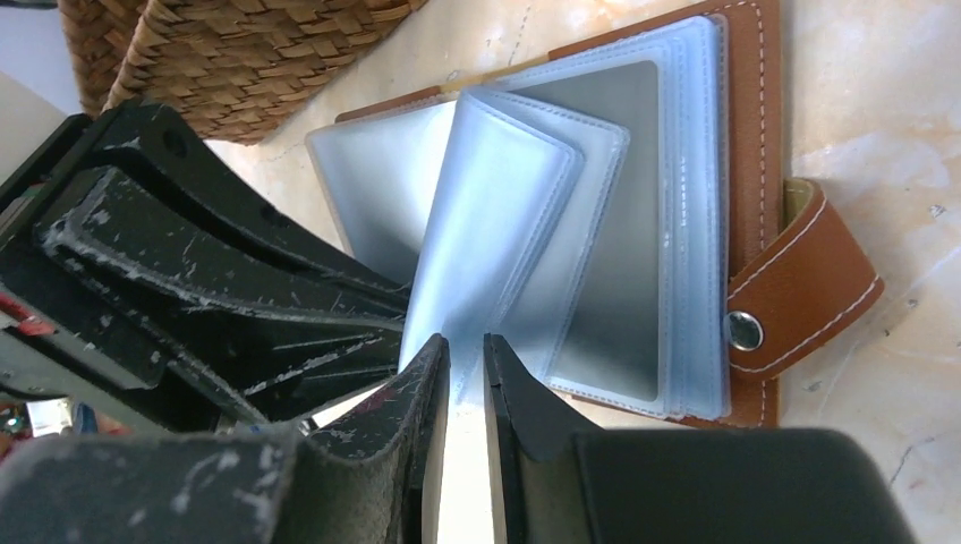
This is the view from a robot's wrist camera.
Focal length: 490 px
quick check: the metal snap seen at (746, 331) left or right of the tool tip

right

